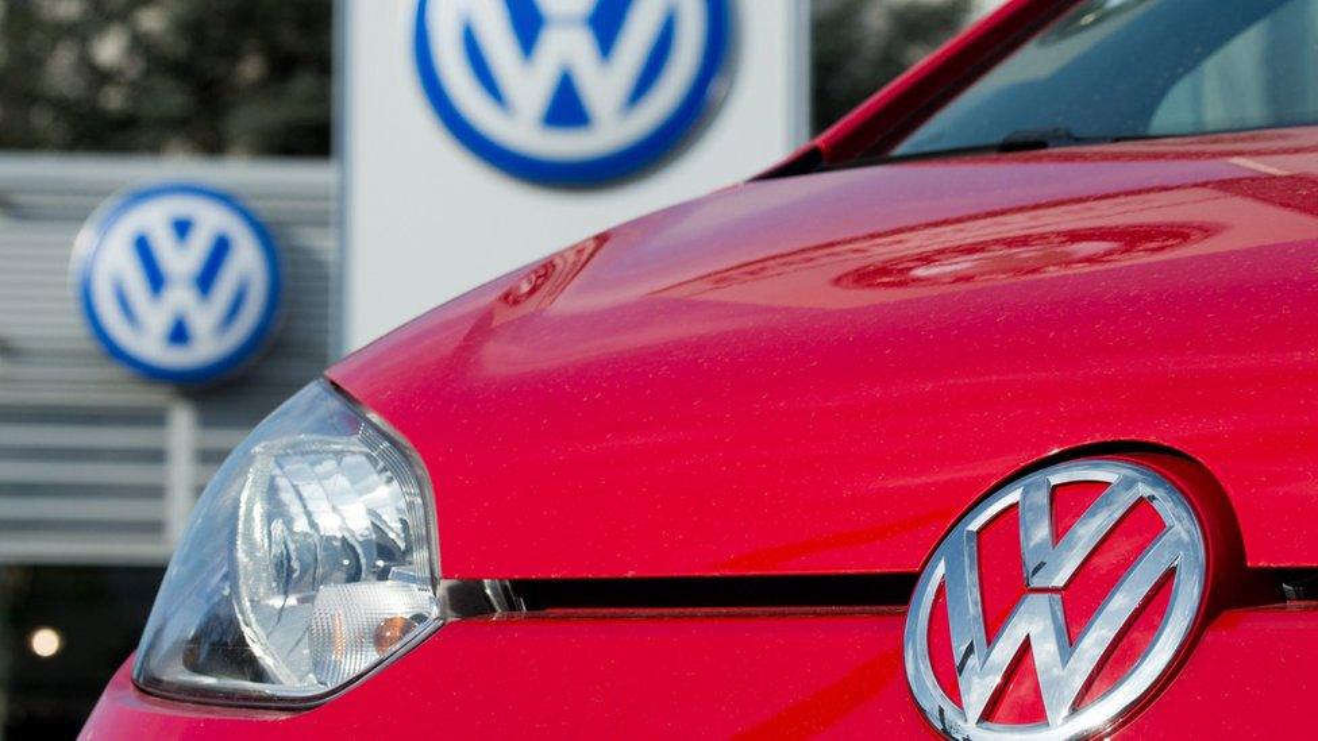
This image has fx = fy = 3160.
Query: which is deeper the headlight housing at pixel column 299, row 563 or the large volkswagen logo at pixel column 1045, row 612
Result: The farther one is the headlight housing.
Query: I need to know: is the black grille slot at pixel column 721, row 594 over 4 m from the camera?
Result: nope
